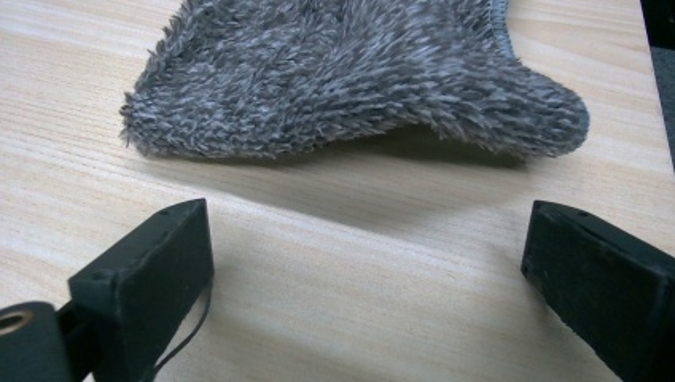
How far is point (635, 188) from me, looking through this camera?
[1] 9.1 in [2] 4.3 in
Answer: 2
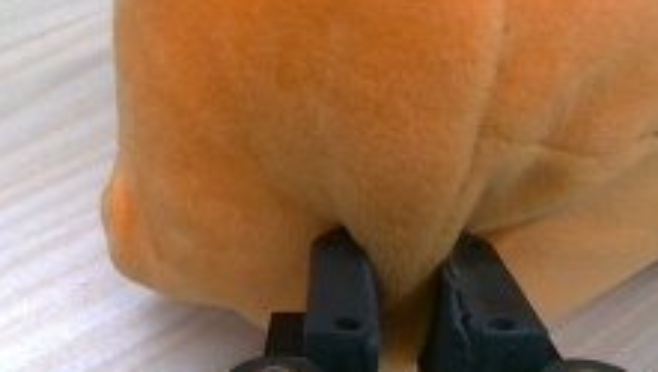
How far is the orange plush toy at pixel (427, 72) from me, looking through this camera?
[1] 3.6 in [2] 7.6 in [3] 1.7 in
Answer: 1
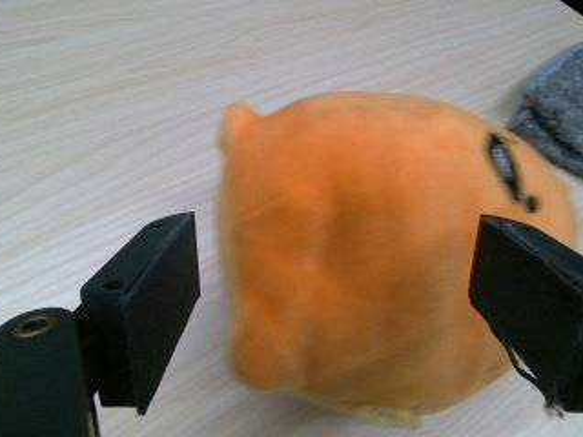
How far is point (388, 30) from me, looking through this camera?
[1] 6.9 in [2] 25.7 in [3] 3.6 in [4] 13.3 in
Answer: 4
